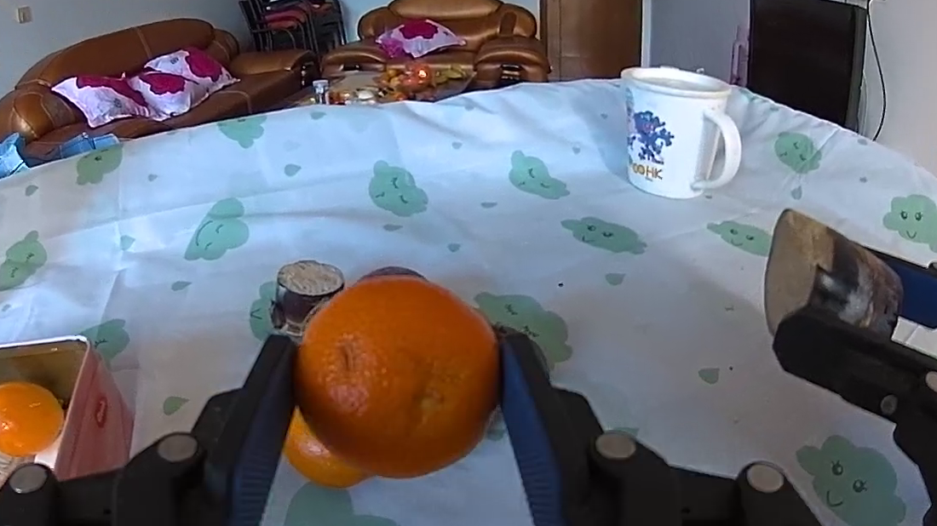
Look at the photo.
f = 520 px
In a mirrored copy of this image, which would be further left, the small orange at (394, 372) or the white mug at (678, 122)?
The white mug
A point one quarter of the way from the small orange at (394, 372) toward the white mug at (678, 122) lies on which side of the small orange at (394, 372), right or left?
Right
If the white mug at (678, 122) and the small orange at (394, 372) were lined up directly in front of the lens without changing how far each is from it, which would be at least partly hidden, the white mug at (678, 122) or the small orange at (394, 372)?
The white mug
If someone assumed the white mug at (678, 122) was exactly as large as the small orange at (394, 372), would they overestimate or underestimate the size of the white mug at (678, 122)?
Underestimate
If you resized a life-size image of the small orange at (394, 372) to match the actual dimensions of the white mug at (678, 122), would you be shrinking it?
No
